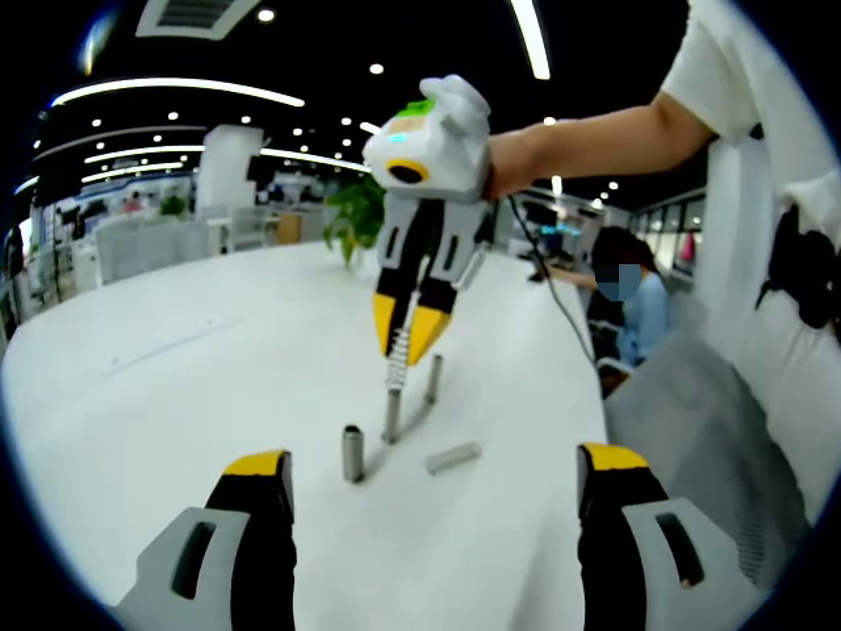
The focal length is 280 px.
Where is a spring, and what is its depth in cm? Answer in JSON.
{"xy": [398, 358], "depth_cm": 21.2}
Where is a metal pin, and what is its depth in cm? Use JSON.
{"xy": [351, 439], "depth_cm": 17.4}
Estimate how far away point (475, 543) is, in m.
0.153
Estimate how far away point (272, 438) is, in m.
0.211
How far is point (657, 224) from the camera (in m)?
3.621
